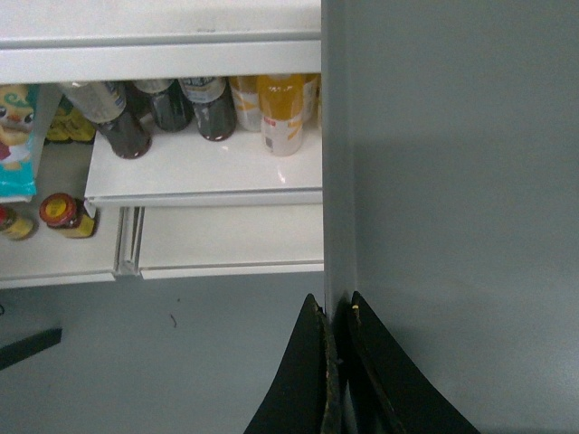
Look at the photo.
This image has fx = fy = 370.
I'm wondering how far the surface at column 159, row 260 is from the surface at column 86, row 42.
About 57.5 centimeters apart.
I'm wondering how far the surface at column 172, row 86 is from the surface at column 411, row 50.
About 47.4 centimeters apart.
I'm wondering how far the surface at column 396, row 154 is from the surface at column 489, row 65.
About 4.6 centimeters apart.
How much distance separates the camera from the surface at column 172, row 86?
Roughly 52.1 centimeters.
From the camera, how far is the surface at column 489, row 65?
Maybe 12.0 centimeters.
